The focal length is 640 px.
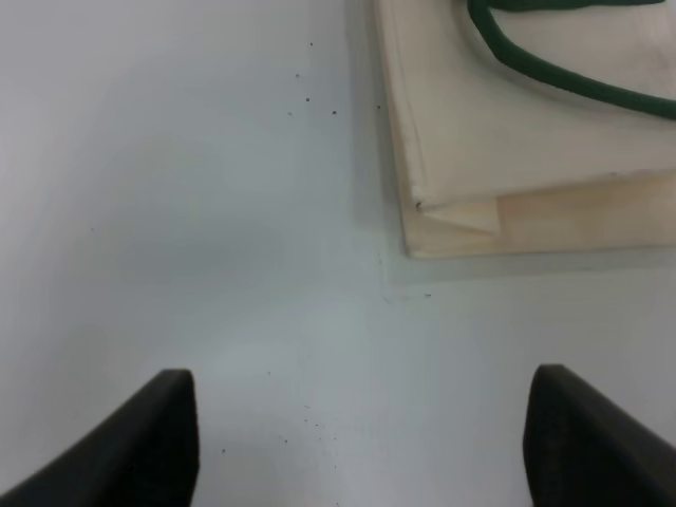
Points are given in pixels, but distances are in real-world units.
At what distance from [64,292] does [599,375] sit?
327 millimetres

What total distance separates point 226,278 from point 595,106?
0.25 meters

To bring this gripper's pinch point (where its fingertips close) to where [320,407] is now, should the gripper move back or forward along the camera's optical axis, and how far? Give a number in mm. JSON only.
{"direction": "forward", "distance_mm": 242}

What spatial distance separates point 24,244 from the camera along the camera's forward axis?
16.51 inches

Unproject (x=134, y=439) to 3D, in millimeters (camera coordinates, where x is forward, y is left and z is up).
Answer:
(94, 30, -26)

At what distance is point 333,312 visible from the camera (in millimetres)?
397

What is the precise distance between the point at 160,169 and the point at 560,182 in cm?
26.7

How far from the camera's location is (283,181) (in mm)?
449

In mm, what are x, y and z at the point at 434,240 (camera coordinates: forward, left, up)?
(408, -58, 11)

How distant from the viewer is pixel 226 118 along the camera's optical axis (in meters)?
0.48

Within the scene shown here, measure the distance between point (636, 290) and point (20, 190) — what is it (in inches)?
16.20

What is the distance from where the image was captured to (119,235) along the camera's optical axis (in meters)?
0.42

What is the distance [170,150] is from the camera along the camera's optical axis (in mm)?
461

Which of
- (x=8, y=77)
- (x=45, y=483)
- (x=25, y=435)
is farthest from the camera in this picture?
(x=8, y=77)

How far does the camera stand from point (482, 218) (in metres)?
0.38

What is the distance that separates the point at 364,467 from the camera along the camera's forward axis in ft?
1.14

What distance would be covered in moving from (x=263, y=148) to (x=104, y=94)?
5.24 inches

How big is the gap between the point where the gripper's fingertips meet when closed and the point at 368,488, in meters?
0.24

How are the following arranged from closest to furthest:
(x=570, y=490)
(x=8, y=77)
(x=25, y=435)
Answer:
(x=570, y=490)
(x=25, y=435)
(x=8, y=77)

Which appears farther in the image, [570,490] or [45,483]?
[570,490]

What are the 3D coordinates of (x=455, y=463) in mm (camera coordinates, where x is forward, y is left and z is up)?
(350, -61, -112)

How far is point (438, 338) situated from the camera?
1.275 ft

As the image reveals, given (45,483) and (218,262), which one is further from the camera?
(218,262)

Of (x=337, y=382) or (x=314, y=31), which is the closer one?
(x=337, y=382)

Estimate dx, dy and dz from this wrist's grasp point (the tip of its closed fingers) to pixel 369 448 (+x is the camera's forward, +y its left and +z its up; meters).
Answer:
(0.230, -0.011, -0.075)

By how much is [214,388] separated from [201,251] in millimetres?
94

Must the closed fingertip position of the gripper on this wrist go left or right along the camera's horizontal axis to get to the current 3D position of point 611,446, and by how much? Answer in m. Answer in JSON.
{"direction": "right", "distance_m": 0.034}
